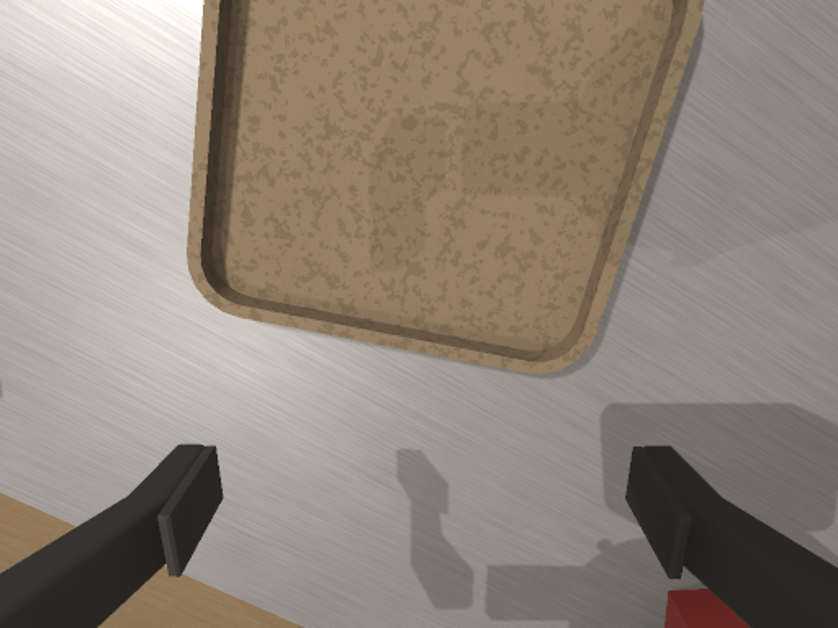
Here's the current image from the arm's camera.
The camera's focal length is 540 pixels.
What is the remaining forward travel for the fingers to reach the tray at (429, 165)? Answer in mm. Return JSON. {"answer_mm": 81}
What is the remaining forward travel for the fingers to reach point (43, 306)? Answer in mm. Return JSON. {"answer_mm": 84}
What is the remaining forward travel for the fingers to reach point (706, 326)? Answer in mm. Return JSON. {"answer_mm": 84}
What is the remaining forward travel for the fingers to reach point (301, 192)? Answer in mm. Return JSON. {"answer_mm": 81}
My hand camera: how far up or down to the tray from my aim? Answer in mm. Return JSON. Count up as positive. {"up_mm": 54}
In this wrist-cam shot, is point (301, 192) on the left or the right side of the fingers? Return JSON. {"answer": "left"}
